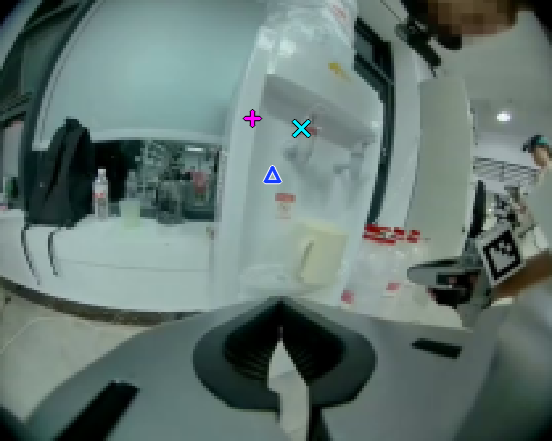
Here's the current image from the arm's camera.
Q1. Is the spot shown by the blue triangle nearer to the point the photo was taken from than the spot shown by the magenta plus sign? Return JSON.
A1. {"answer": false}

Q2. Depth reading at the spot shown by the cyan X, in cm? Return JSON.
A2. {"answer_cm": 17.6}

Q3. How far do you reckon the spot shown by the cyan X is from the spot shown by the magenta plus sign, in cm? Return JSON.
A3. {"answer_cm": 6.3}

